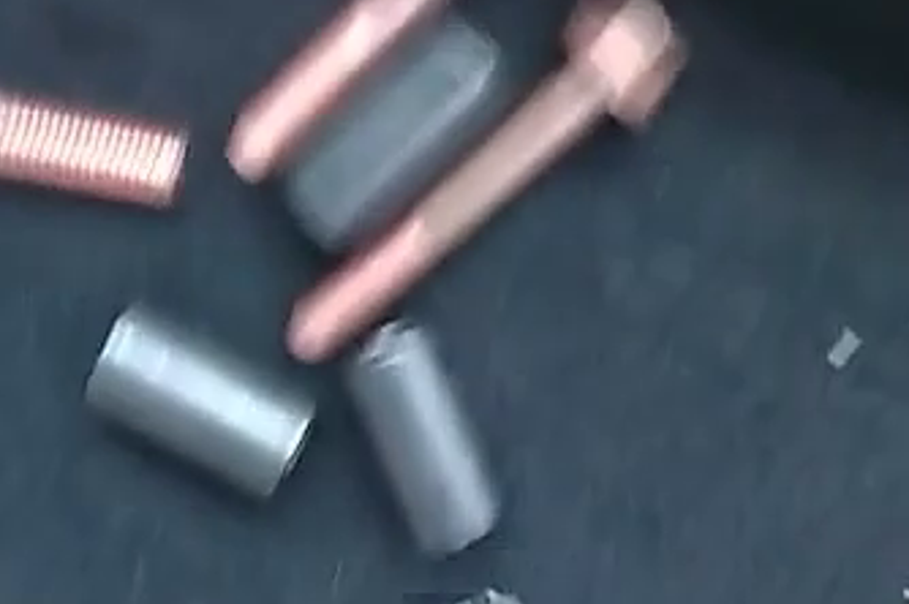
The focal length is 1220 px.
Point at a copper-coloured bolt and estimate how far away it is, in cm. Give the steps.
Pixel: (627, 55)
Opposite edges: (342, 347), (662, 13)
Size in pixels = √((662 − 342)² + (347 − 13)²) = 463 px
True size ≈ 7.7 cm
Distance = focal length × true size / size in pixels = 1220 × 7.7 / 463 = 20.3 cm
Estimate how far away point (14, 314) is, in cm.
21.0
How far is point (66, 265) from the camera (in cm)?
20.7
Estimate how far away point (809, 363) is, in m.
0.21
